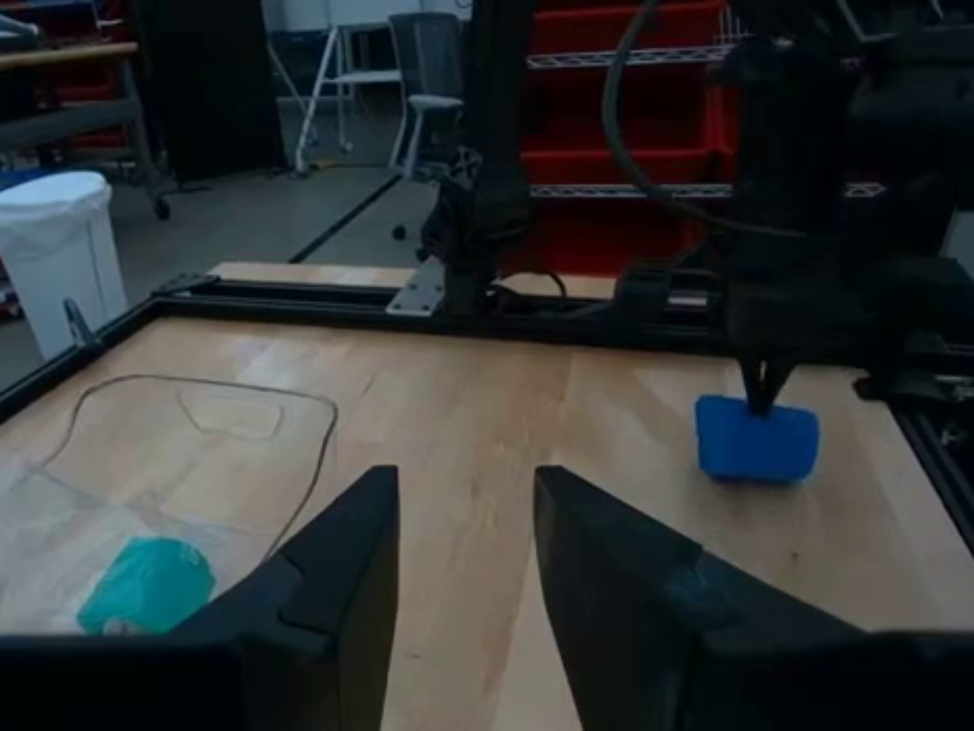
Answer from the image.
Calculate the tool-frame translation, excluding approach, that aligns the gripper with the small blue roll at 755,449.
Right: 22.2 centimetres / down: 14.2 centimetres.
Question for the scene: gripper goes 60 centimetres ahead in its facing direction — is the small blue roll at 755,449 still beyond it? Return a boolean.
False
